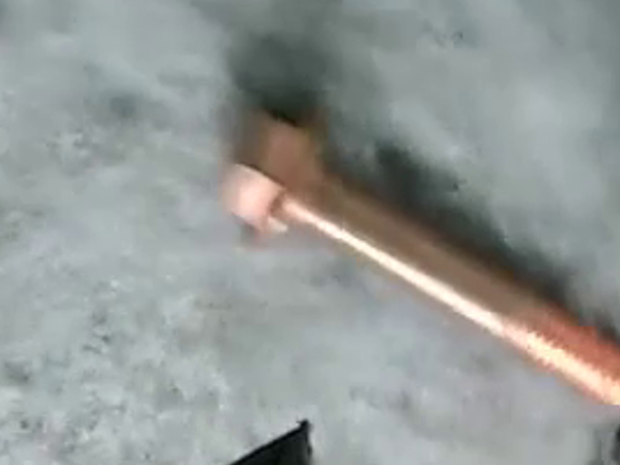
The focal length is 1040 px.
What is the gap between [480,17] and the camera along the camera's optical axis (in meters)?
0.138

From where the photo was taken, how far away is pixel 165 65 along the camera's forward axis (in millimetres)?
148

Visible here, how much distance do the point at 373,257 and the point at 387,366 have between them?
2.3cm

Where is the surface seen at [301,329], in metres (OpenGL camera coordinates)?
(-0.001, -0.015, -0.163)

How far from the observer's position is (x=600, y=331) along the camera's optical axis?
0.510 ft

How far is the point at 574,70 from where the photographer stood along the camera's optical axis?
0.457ft

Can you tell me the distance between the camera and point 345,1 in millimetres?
140

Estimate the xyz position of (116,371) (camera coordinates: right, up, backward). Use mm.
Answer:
(-32, -23, -172)

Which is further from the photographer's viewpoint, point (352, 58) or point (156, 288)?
point (156, 288)

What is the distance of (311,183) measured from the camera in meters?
0.147

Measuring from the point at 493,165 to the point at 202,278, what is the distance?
48 mm

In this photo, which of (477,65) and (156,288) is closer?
(477,65)

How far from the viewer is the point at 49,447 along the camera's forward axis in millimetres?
182

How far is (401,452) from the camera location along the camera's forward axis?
0.560 feet

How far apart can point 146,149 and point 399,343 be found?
4.8 cm

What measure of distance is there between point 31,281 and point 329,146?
5.4 cm

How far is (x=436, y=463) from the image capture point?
17.1 cm

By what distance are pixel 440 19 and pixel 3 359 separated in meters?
0.091

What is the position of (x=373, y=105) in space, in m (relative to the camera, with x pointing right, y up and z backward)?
(0.009, 0.017, -0.146)

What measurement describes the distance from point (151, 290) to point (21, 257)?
2.1cm
